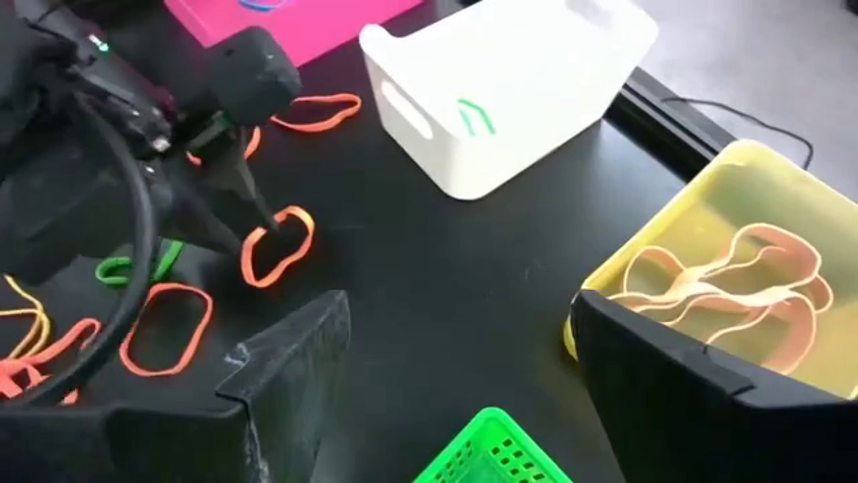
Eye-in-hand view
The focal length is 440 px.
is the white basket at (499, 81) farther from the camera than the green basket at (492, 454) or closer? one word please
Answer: farther
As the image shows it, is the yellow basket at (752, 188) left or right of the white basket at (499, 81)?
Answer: right
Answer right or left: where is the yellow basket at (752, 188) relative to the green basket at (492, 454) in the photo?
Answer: right
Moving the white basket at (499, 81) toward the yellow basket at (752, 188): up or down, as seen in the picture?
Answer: down
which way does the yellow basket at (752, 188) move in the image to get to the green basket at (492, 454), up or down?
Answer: down
